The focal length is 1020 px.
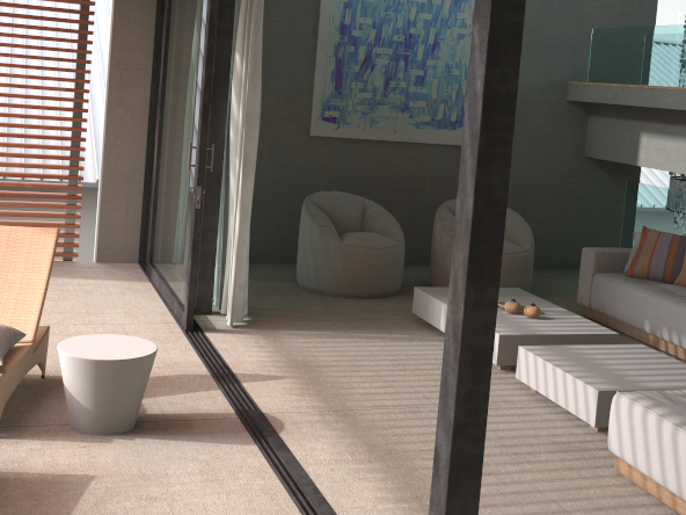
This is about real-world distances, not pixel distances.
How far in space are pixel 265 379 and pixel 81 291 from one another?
257 centimetres

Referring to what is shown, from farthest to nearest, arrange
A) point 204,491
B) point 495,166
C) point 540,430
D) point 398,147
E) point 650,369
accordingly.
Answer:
point 398,147 → point 650,369 → point 540,430 → point 204,491 → point 495,166

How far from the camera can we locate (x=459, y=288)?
10.9 ft

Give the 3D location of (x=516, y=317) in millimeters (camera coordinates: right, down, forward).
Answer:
(1200, 411, 7118)

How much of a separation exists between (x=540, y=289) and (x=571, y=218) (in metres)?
1.48

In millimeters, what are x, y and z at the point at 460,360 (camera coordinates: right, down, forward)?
(377, 325, 3309)

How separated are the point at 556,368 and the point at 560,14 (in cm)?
544

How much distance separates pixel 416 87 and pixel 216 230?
3244mm

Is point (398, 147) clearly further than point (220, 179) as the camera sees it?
Yes

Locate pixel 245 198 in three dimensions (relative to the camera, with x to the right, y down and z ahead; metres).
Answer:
(-0.68, -0.41, 7.19)

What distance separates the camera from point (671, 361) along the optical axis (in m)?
6.23

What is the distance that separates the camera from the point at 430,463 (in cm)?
498

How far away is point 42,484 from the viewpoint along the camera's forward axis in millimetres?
4484

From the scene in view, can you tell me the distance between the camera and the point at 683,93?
860 centimetres

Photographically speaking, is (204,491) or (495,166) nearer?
(495,166)

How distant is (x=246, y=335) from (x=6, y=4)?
3.82m

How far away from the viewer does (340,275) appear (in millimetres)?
8468

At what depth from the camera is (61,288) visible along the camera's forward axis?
321 inches

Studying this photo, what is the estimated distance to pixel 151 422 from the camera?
209 inches

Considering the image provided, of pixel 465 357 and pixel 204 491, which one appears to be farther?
pixel 204 491

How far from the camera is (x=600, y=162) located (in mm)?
10706

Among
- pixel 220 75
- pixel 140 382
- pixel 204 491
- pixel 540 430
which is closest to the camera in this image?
pixel 204 491

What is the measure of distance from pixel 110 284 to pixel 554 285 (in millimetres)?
4120
